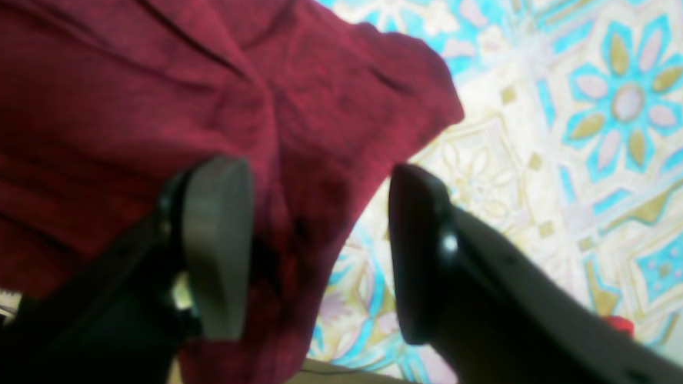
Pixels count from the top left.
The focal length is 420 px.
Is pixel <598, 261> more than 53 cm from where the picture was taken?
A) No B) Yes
A) No
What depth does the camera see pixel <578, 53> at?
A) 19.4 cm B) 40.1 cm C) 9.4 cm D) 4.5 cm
A) 19.4 cm
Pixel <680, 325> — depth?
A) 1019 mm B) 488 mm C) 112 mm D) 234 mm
D) 234 mm
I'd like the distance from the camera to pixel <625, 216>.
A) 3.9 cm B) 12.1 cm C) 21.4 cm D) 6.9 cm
C) 21.4 cm
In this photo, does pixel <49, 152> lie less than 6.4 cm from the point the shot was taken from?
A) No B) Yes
A) No
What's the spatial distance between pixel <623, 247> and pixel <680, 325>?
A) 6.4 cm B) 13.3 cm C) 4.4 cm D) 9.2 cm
A) 6.4 cm
